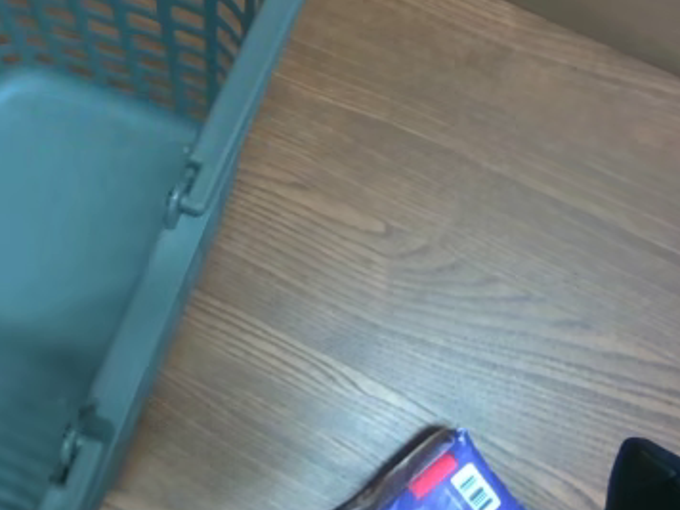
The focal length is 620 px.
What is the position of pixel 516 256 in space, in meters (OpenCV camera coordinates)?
(0.148, 0.001, 0.547)

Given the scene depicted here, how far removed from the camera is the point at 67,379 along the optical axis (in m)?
0.460

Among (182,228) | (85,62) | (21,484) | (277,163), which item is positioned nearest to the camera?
(182,228)

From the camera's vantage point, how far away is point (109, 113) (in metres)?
0.515

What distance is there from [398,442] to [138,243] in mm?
262

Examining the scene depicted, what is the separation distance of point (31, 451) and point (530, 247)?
436 millimetres

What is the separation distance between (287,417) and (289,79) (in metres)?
0.298

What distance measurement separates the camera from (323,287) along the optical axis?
521 mm

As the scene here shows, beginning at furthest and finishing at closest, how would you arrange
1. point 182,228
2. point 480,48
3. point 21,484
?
point 480,48, point 21,484, point 182,228

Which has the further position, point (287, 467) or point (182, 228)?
point (287, 467)

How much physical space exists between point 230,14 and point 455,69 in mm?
291

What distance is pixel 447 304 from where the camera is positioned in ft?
1.736

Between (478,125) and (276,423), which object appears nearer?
(276,423)

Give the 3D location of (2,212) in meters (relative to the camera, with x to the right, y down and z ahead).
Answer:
(-0.279, -0.035, 0.485)

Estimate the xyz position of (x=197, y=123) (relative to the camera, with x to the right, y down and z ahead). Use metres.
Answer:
(-0.120, -0.110, 0.510)

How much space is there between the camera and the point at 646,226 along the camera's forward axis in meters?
0.567

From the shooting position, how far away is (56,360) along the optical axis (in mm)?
463

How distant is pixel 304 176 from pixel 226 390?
19.4 centimetres

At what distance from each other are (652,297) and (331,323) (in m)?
0.273

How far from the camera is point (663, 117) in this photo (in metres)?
0.595

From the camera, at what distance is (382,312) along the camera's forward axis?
1.711 ft

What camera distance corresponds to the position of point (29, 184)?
49.3cm
